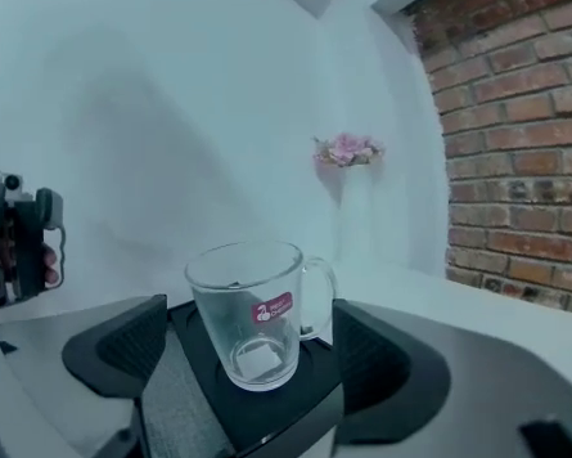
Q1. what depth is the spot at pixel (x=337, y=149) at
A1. roughly 36.8 centimeters

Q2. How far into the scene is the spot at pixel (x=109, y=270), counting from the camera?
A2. roughly 26.5 centimeters

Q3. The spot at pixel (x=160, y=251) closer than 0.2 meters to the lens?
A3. no

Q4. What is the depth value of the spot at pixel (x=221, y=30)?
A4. roughly 27.5 centimeters

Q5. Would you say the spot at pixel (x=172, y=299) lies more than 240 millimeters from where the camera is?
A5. yes

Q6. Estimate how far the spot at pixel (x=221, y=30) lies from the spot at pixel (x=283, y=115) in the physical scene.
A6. roughly 24.8 centimeters

